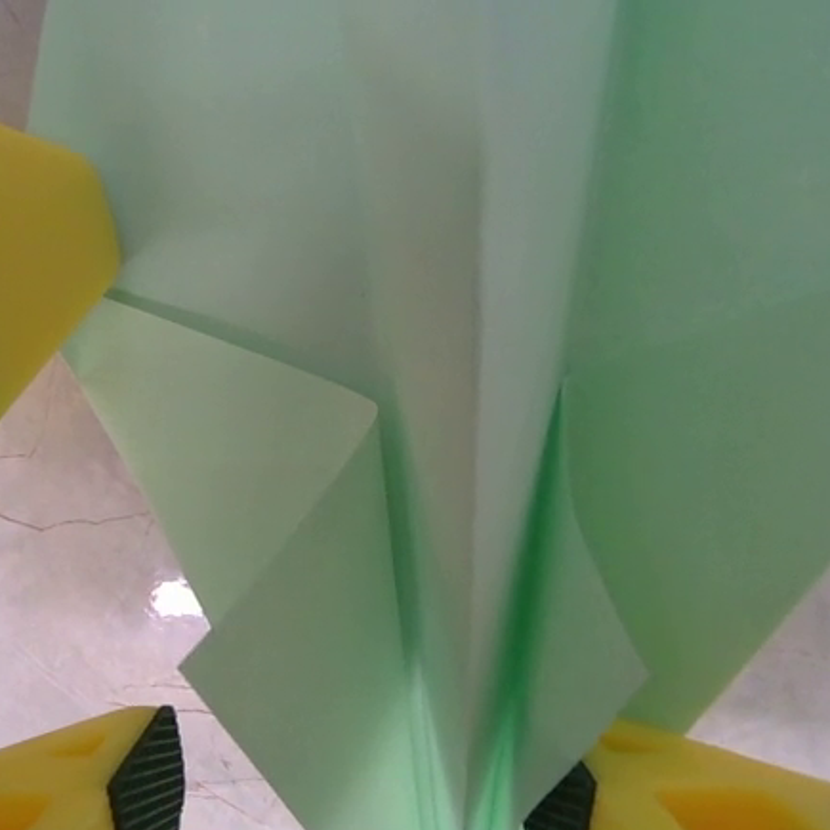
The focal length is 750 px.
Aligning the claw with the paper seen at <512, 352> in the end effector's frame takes 1.9 cm to the right and 4.5 cm up.
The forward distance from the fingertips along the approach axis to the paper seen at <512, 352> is 1.8 cm.
